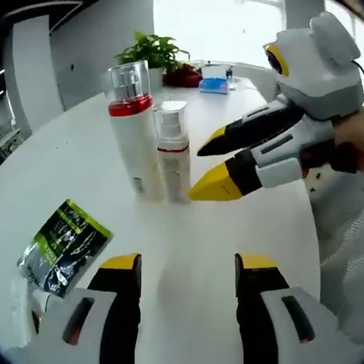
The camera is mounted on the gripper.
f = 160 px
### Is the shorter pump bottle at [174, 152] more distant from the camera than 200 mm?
no

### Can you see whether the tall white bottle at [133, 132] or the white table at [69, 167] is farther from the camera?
white table

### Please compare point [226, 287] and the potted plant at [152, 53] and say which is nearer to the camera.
point [226, 287]

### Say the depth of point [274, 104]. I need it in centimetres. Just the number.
13

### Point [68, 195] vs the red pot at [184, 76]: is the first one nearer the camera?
yes

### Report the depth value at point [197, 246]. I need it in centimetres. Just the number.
16

